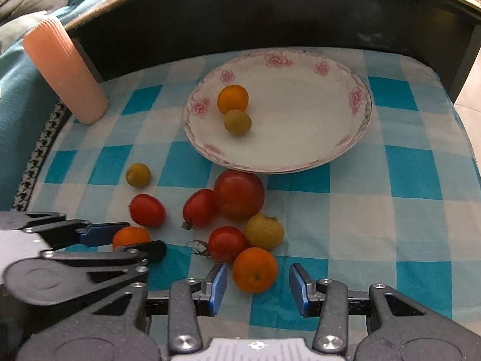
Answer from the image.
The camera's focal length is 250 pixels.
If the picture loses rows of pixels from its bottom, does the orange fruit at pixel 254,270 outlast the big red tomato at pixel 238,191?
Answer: no
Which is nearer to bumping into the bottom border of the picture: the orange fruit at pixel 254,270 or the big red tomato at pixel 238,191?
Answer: the orange fruit
